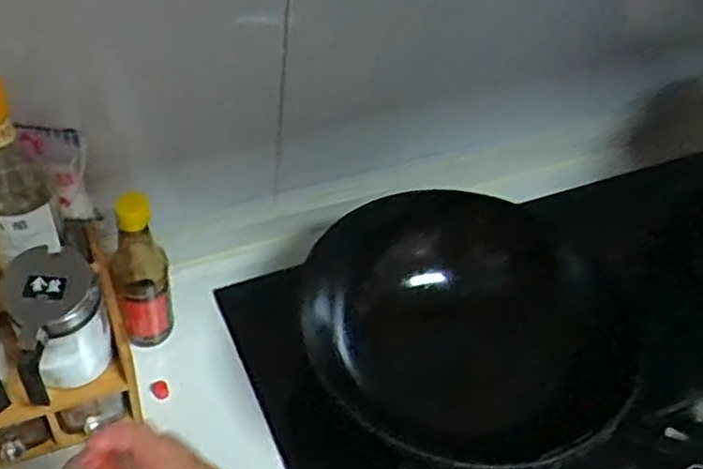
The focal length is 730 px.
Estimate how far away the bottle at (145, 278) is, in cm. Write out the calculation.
Edge pixels: (130, 190), (148, 346)
Actual size ≈ 15.1 cm
Size in pixels = √((148 − 130)² + (346 − 190)²) = 157 px
Depth = focal length × actual size ÷ size in pixels = 730 × 15.1 ÷ 157 = 70.2 cm
